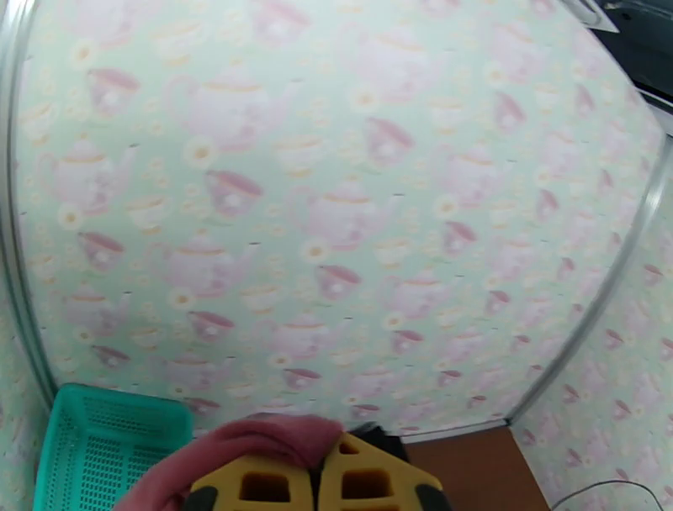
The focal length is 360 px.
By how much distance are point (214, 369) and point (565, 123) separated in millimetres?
696

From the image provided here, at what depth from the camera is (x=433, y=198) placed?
45.3cm

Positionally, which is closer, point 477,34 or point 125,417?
point 477,34

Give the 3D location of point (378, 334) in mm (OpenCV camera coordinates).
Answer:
(94, 113, 568)

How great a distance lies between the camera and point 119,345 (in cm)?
47.0

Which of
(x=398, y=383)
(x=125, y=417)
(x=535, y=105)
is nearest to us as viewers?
(x=535, y=105)

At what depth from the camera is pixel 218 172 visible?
37.5cm

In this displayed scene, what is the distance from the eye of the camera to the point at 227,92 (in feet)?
1.076

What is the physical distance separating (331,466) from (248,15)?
1.240 ft

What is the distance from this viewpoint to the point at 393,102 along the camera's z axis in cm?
37.0

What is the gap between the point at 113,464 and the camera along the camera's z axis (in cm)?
48.1

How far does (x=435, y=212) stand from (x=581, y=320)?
0.647 m

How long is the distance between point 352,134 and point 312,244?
146mm

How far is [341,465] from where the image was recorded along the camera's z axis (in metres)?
0.067

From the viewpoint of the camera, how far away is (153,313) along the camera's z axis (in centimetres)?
45.3

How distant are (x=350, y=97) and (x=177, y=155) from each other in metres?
0.201

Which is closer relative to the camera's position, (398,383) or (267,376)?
(267,376)

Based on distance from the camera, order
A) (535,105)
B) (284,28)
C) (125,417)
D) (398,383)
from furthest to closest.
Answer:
(398,383) > (125,417) > (535,105) > (284,28)

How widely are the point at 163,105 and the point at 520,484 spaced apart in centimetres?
106.8

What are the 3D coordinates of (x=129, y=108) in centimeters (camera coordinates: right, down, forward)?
(-20.5, -16.8, 30.8)

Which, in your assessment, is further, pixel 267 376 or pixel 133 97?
pixel 267 376

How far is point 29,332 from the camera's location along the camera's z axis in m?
0.390

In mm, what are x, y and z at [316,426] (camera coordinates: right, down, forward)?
(-1, 38, 78)
